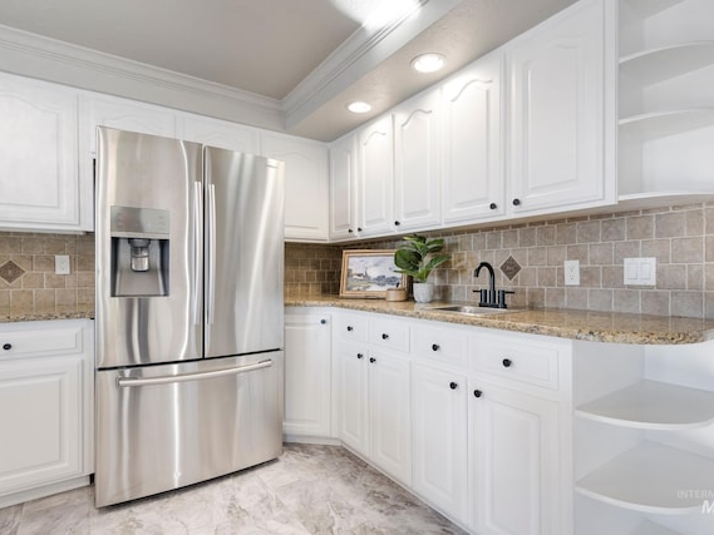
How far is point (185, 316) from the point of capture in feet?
6.43

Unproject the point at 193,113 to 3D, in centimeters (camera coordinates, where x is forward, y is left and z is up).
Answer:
(256, 108, 102)

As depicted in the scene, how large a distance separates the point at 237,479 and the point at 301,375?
67cm

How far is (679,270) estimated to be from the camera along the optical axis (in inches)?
57.9

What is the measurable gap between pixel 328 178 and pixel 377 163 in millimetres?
661

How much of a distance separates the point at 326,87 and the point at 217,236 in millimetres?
1139

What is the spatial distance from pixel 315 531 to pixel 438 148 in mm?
1945

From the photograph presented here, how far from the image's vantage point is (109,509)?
1.85 meters

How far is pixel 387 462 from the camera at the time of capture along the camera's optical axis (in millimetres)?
1993

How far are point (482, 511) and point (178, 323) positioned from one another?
161 centimetres

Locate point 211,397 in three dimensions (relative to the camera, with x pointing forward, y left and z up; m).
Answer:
(2.05, 0.77, -0.69)

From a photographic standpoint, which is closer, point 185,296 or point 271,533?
point 271,533

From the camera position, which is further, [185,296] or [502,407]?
[185,296]

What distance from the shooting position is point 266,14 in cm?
189

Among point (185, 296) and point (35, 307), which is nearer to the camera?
point (185, 296)

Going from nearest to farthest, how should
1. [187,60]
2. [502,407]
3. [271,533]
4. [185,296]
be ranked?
[502,407] < [271,533] < [185,296] < [187,60]

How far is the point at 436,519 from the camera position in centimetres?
172

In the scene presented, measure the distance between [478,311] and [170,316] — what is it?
1588 millimetres

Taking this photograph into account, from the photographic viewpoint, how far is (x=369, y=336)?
2.13 metres

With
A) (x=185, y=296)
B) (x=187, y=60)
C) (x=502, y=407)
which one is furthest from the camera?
(x=187, y=60)

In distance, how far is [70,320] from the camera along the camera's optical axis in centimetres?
199

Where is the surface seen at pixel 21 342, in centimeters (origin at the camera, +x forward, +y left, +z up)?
(188, 161, -36)

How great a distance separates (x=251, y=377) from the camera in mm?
2172
